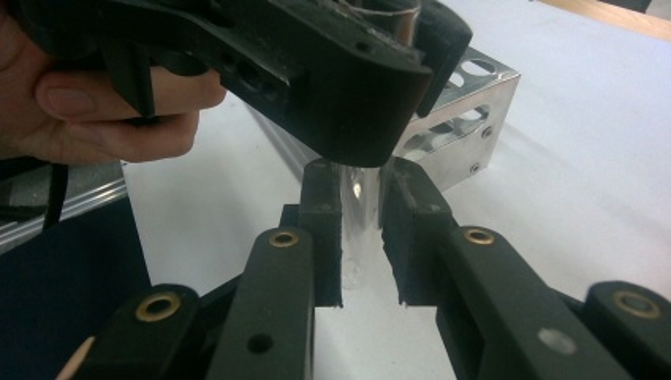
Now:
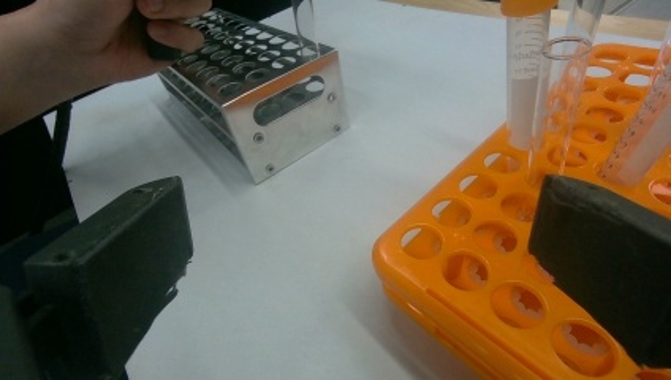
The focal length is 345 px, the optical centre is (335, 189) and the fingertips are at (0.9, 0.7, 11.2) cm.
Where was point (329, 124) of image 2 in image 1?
[470, 162]
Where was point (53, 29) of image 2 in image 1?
out of view
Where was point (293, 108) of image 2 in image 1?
[446, 143]
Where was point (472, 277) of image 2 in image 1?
out of view
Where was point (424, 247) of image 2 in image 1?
out of view
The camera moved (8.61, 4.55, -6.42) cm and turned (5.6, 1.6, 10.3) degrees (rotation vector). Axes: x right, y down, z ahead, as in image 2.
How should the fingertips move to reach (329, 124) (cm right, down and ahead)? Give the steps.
In image 1: (470, 162)
Lens distortion: small
Without the rotation = (470, 162) rotated by (-5.6, -1.6, -10.3) degrees = (454, 173)
Parallax in x = 454 − 329 = 125 px
Pixels from centre = 454 − 335 = 119 px
Depth = (focal length × move right − pixels from centre × move ahead) ÷ parallax = (345 × 8.61 − 119 × (-6.42)) ÷ 125 = (2970.45 − (-763.98)) ÷ 125 = 3734.43 ÷ 125 = 29.9 cm
Right of the camera = (x − centre x) × depth ÷ focal length = (329 − 335) × 29.9 ÷ 345 = -0.5 cm
Down from the camera = (y − centre y) × depth ÷ focal length = (124 − 189) × 29.9 ÷ 345 = -5.6 cm
Offset = (right, down, depth) − fingertips = (-0.5, -5.6, 29.9) − (0.9, 0.7, 11.2) = (-1.4, -6.3, 18.7) cm
Between the fingers? no
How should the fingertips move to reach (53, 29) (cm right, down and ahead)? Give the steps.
In image 1: out of view, so can't triangulate
Depth by eye ≈ 22.1 cm
Right of the camera ≈ -18.2 cm
Down from the camera ≈ -10.4 cm
Offset = (right, down, depth) − fingertips = (-18.2, -10.4, 22.1) − (0.9, 0.7, 11.2) = (-19.1, -11.1, 10.9) cm
Between the fingers? no
